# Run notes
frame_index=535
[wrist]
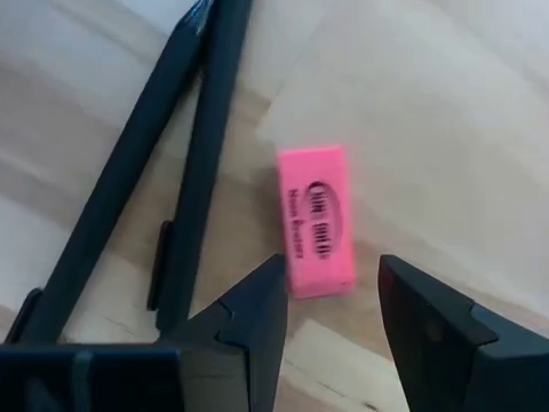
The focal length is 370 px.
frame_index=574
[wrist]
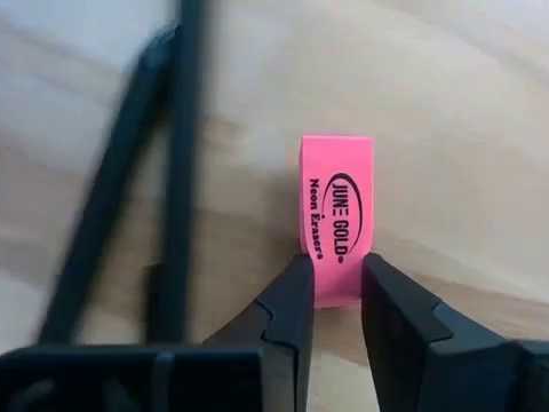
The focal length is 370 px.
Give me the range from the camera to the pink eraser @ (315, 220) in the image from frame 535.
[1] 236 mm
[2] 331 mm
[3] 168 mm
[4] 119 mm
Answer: [4] 119 mm
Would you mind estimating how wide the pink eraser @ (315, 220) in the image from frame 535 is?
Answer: 22 mm
